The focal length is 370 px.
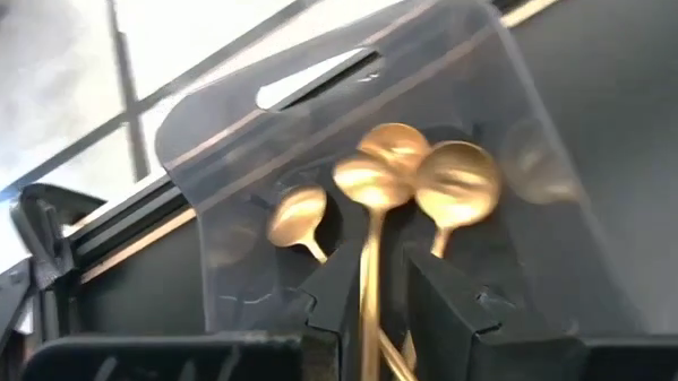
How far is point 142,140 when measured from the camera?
4.709 ft

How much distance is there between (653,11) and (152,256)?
0.315 metres

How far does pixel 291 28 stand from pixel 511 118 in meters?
1.316

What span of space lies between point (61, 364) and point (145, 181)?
0.764 ft

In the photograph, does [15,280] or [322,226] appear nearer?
[322,226]

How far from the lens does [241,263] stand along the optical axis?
176 millimetres

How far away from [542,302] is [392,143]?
3.90 inches

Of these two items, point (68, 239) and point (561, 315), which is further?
point (68, 239)

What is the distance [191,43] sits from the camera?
1.513 meters

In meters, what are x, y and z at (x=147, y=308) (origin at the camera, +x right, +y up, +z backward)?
(-0.118, -0.073, -0.226)

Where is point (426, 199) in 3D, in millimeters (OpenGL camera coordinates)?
(41, -4, -171)

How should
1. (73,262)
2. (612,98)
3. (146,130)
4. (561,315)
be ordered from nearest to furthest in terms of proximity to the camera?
(561,315), (612,98), (73,262), (146,130)

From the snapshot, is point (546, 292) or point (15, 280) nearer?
point (546, 292)

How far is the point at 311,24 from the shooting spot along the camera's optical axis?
52.08 inches

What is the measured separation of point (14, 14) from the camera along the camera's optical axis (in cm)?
208.1

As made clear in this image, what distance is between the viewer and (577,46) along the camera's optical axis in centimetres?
18.9

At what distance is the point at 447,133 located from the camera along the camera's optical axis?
0.196 metres

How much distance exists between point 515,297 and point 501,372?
0.428 ft

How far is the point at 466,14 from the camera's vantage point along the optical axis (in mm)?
132

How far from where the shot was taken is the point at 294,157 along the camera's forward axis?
19.1 cm

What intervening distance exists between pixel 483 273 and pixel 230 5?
5.381 feet

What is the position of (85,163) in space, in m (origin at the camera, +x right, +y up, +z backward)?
(-1.037, 0.111, -1.509)

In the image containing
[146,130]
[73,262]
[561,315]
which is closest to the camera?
[561,315]
